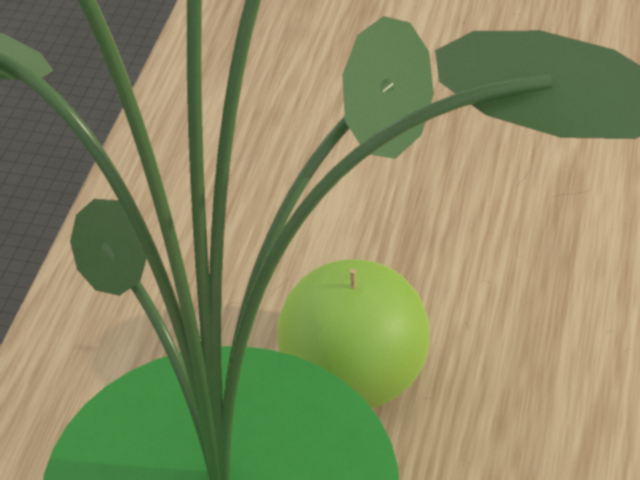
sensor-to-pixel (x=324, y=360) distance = 60 cm.
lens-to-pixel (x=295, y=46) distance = 83 cm.
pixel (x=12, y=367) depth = 66 cm.
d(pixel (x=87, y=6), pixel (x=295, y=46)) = 50 cm.
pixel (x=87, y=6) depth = 34 cm.
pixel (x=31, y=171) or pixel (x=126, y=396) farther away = Pixel (x=31, y=171).
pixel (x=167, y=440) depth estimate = 50 cm.
